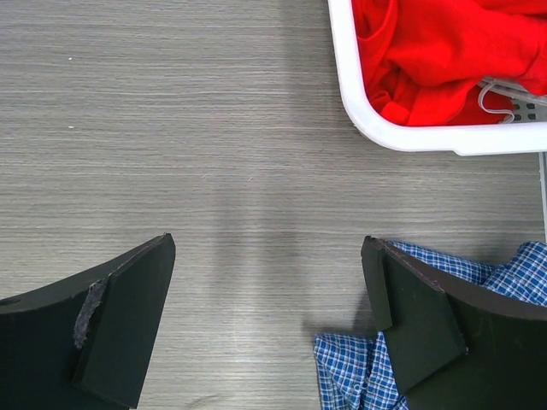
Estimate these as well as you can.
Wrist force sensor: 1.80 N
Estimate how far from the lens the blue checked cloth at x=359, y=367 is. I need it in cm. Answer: 23.3
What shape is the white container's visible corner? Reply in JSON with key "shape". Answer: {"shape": "rounded"}
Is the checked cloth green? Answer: No, it's blue.
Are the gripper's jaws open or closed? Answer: The gripper's jaws are open.
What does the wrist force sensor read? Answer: The wrist force sensor reads 1.80 N.
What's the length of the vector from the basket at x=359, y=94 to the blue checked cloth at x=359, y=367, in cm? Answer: 18.3
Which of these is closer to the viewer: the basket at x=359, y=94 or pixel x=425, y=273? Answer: pixel x=425, y=273
